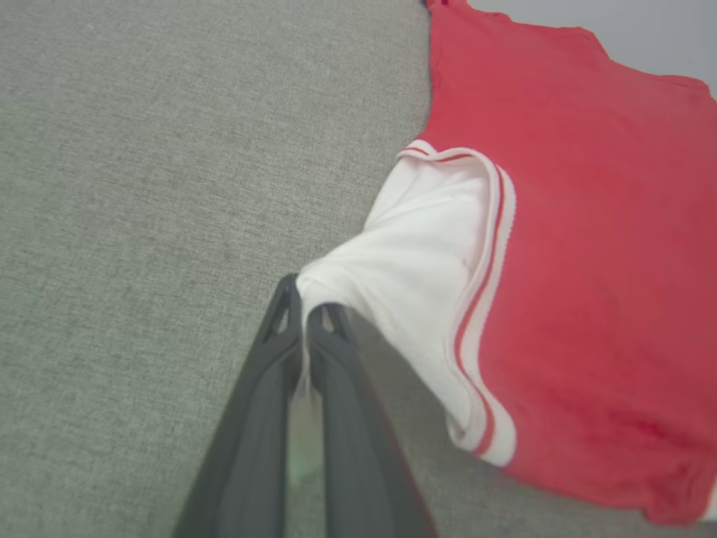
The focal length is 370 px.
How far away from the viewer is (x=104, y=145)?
157 mm

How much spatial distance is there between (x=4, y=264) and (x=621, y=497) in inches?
10.36

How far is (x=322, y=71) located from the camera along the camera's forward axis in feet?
0.736

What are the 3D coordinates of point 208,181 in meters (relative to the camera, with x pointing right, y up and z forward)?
(-0.070, 0.041, 0.163)

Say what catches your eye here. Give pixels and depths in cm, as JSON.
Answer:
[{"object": "red jersey", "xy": [609, 261], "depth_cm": 20.9}]

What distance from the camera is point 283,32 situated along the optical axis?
0.783 feet

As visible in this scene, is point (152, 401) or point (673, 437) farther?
point (673, 437)

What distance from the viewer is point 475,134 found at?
23.0 cm

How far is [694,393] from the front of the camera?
0.587ft

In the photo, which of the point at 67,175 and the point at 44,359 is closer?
the point at 44,359

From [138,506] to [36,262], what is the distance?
98mm

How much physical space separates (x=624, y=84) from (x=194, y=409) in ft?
1.480

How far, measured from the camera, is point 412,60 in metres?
0.260

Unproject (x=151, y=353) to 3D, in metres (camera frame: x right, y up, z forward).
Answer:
(-0.077, -0.031, 0.128)

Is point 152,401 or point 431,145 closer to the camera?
point 152,401

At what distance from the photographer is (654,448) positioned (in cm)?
16.5

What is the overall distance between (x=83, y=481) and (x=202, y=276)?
0.258ft

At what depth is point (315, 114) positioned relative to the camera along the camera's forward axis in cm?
20.2
